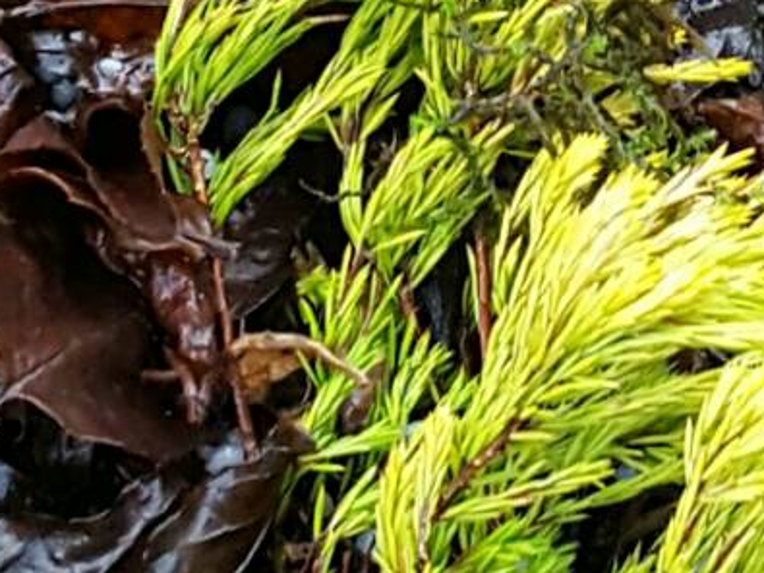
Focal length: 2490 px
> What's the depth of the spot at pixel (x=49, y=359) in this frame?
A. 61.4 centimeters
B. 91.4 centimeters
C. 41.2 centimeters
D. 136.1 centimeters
C
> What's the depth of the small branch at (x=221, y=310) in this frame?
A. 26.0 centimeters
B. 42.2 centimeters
B
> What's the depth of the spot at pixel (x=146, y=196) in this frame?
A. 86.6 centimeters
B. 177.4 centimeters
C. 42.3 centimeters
C
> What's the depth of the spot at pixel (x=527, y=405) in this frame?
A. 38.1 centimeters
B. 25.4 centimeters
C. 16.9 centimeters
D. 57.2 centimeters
A
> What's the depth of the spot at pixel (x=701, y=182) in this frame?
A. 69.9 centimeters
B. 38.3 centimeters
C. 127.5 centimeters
B
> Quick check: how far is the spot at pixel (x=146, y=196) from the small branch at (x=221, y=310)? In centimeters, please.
2.3 centimeters
